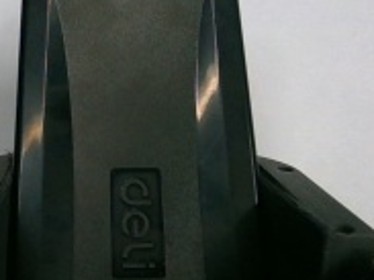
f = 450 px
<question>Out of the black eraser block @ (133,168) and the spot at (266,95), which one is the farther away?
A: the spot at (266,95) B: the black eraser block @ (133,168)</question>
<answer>A: the spot at (266,95)</answer>
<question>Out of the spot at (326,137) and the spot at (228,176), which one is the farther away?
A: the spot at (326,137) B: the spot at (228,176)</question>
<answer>A: the spot at (326,137)</answer>
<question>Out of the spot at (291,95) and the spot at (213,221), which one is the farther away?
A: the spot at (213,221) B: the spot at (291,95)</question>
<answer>B: the spot at (291,95)</answer>
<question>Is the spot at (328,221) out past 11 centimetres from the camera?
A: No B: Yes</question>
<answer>A: No</answer>
